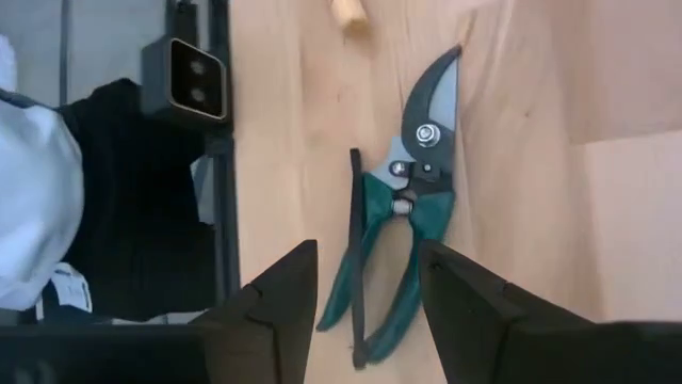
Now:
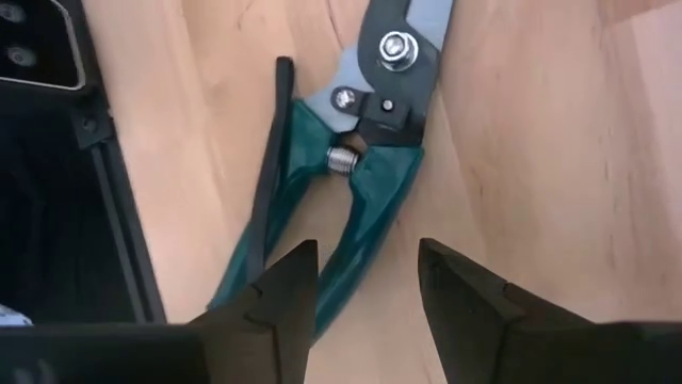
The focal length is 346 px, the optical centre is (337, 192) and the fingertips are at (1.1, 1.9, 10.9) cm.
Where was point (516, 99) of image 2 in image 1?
[510, 177]
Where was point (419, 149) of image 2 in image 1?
[452, 193]
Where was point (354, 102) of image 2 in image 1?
[404, 170]
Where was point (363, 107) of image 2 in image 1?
[411, 171]
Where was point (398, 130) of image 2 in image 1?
[436, 180]
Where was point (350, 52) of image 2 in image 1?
[396, 139]
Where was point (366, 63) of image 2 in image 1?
[408, 145]
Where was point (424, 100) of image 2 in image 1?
[448, 162]
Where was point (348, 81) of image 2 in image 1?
[399, 157]
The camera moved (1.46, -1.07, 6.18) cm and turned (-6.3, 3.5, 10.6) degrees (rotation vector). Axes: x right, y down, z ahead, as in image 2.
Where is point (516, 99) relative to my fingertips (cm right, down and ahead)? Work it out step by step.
Match in image 1: (510, 177)
Lens distortion: small
Corrected for the turn = (510, 177) rotated by (6.3, -3.5, -10.6) degrees = (478, 110)
Parallax in x = 478 − 516 = -38 px
Pixels from centre = 478 − 337 = 141 px
Depth = (focal length × move right − pixels from centre × move ahead) ÷ parallax = (346 × 1.46 − 141 × 6.18) ÷ (-38) = (505.16 − 871.38) ÷ (-38) = -366.22 ÷ (-38) = 9.6 cm
Right of the camera = (x − centre x) × depth ÷ focal length = (516 − 337) × 9.6 ÷ 346 = 5.0 cm
Down from the camera = (y − centre y) × depth ÷ focal length = (99 − 192) × 9.6 ÷ 346 = -2.6 cm
From the fingertips = (right, down, depth) − fingertips = (5.0, -2.6, 9.6) − (1.1, 1.9, 10.9) = (3.9, -4.5, -1.3) cm
Is that point where the fingertips would close? no
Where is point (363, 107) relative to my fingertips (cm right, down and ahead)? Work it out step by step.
Match in image 1: (411, 171)
Lens distortion: small
Corrected for the turn = (411, 171) rotated by (6.3, -3.5, -10.6) degrees = (382, 122)
Parallax in x = 382 − 363 = 19 px
Pixels from centre = 382 − 337 = 45 px
Depth = (focal length × move right − pixels from centre × move ahead) ÷ parallax = (346 × 1.46 − 45 × 6.18) ÷ 19 = (505.16 − 278.1) ÷ 19 = 227.06 ÷ 19 = 12.0 cm
Right of the camera = (x − centre x) × depth ÷ focal length = (363 − 337) × 12.0 ÷ 346 = 0.9 cm
Down from the camera = (y − centre y) × depth ÷ focal length = (107 − 192) × 12.0 ÷ 346 = -2.9 cm
From the fingertips = (right, down, depth) − fingertips = (0.9, -2.9, 12.0) − (1.1, 1.9, 10.9) = (-0.2, -4.8, 1.1) cm
Is that point where the fingertips would close? no
